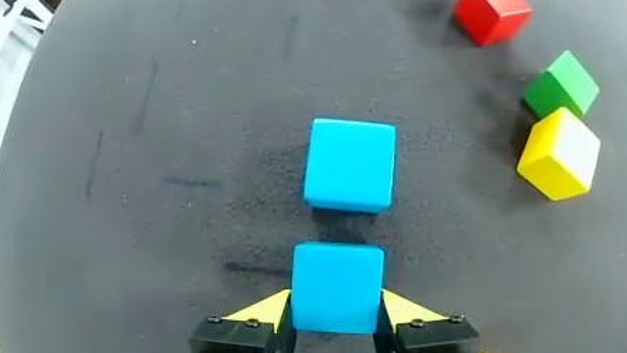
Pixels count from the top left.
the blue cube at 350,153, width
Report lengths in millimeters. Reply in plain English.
The breadth of the blue cube at 350,153 is about 31 mm.
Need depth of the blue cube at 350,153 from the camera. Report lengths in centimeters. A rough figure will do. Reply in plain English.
From the lens, the blue cube at 350,153 is about 11 cm away.
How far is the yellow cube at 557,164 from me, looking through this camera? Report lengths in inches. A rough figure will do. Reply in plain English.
Seen from the camera, the yellow cube at 557,164 lies at a depth of 4 in.
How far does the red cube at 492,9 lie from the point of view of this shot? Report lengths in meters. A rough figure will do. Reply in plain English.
Seen from the camera, the red cube at 492,9 lies at a depth of 0.12 m.
